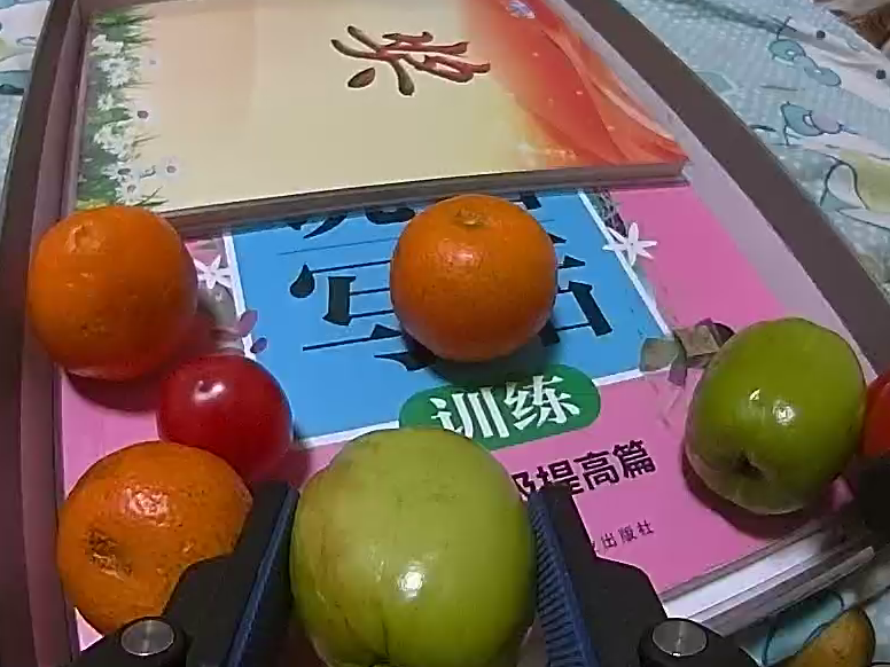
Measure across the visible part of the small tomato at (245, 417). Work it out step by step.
True span ≈ 2.8 cm
Opposite edges: (167, 377), (292, 442)
Span in pixels = sqrt((292 - 167)^2 + (442 - 377)^2) = 141 px
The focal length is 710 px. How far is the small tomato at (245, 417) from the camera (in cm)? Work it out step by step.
Depth = focal length * true span / span in pixels = 710 * 2.8 / 141 = 14.1 cm
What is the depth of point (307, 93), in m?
0.227
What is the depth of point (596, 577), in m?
0.091
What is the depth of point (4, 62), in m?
0.235
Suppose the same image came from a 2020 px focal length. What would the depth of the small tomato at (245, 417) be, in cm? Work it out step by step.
Depth = focal length * true span / span in pixels = 2020 * 2.8 / 141 = 40.1 cm
